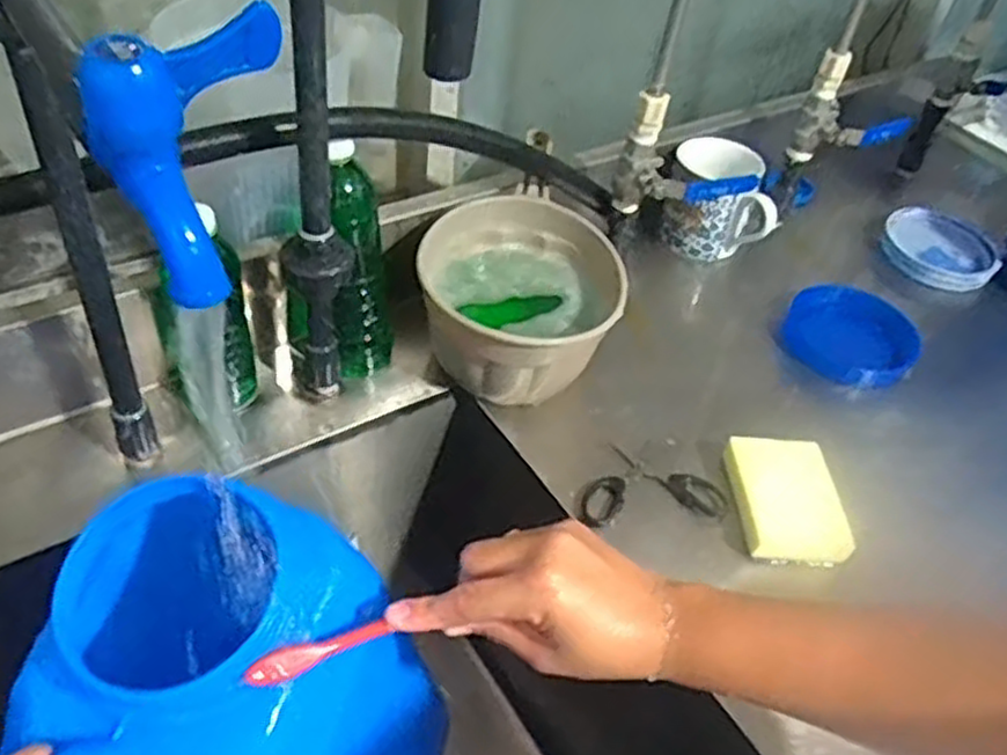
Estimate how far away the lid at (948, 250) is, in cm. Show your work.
Edge pixels: (883, 227), (999, 269)
Real size ≈ 14.0 cm
Size in the image = sqrt((999 - 883)^2 + (269 - 227)^2) = 123 px
Focal length ≈ 840 px
Depth = focal length * real size / size in the image = 840 * 14.0 / 123 = 95.6 cm
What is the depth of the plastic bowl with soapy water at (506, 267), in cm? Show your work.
Edge pixels: (419, 285), (628, 285)
Real size ≈ 18.3 cm
Size in the image = 628 - 419 = 209 px
Depth = focal length * real size / size in the image = 840 * 18.3 / 209 = 73.6 cm
